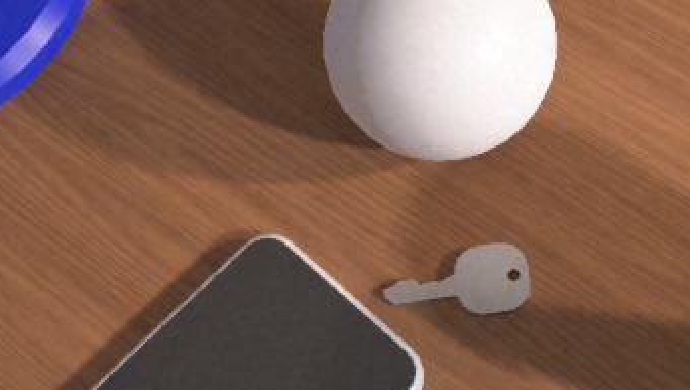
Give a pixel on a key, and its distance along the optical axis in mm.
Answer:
[475,283], 367 mm

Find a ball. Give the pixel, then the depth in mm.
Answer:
(440, 43), 331 mm

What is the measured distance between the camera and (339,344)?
0.360m

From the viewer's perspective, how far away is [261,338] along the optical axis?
365 mm

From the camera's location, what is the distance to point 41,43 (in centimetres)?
41.7

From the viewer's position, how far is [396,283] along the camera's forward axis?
372mm
